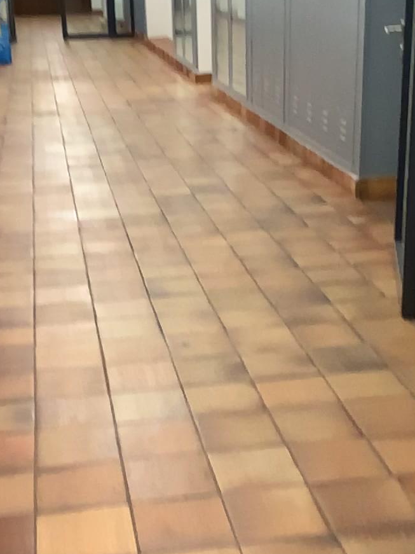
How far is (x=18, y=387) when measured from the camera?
11.5 ft

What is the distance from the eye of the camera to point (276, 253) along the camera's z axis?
497 cm

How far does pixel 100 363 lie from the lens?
3704 mm

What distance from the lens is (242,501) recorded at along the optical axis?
2.72 m

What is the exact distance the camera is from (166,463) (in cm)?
294

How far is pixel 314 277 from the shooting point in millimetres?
4626
